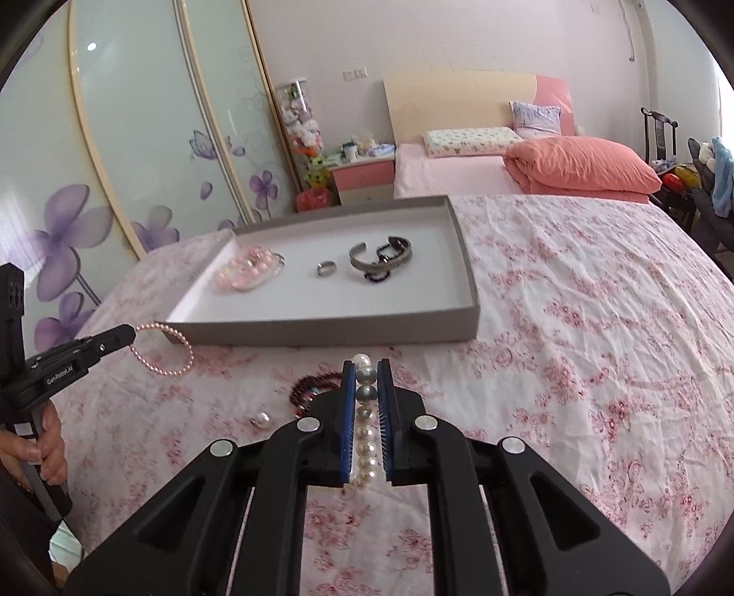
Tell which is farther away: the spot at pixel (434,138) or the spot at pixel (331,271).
the spot at pixel (434,138)

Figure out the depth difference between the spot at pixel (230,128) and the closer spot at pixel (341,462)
~1.306 m

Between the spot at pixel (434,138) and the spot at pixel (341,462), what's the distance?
~1.933 m

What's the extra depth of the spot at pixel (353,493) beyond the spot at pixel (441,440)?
~0.067 m

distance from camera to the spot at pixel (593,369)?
~0.152 m

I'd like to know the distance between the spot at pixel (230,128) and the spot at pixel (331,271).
~1.679 m

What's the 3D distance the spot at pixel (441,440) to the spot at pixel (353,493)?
~0.105 m

